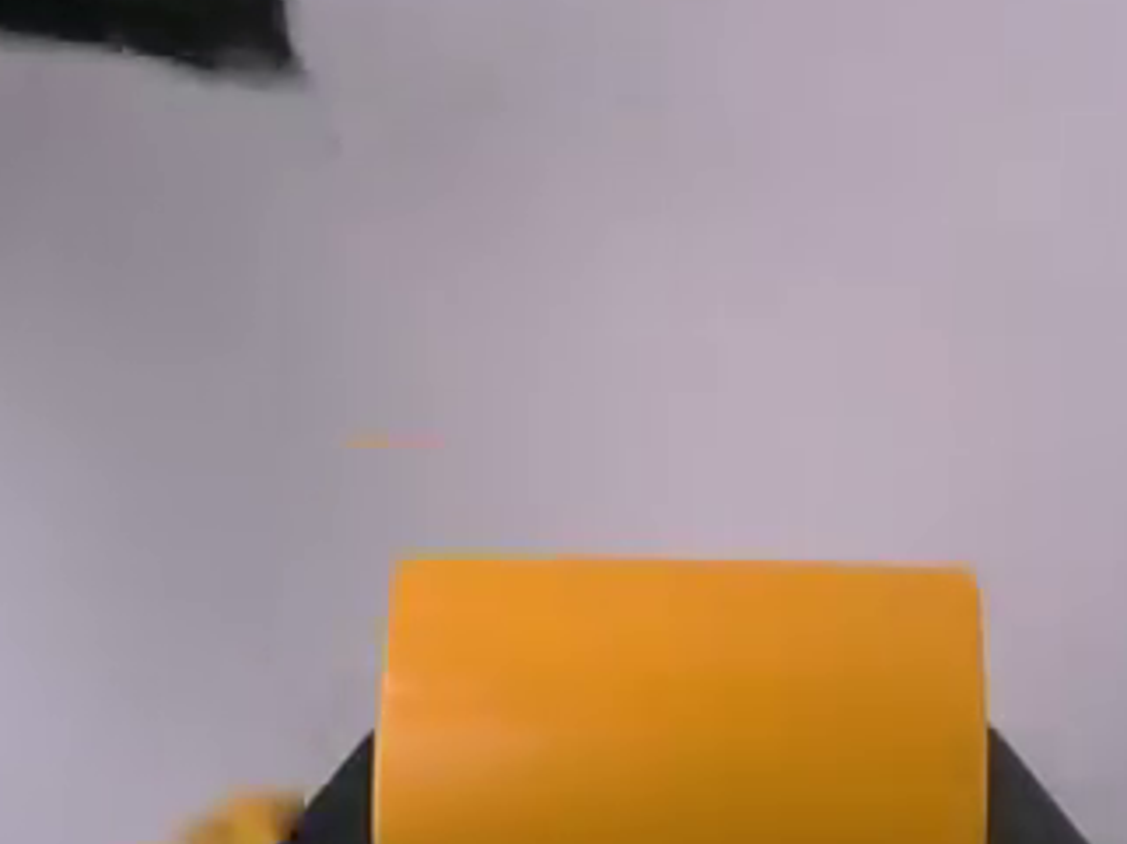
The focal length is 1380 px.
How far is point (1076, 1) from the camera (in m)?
0.245
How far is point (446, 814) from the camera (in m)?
0.070
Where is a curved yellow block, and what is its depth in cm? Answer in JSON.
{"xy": [673, 786], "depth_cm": 7.1}
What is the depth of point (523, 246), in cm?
27.2
